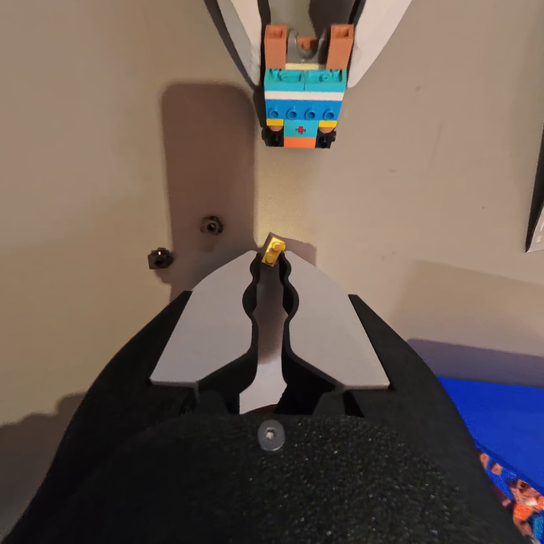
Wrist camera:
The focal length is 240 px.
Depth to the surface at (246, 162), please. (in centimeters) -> I'd say 13.2 cm.
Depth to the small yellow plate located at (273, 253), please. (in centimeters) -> I'd say 13.9 cm.
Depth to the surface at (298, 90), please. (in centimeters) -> I'd say 9.9 cm.
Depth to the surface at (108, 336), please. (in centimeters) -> I'd say 14.9 cm.
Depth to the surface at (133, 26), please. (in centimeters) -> I'd say 10.9 cm.
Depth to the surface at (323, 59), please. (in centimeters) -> I'd say 9.7 cm.
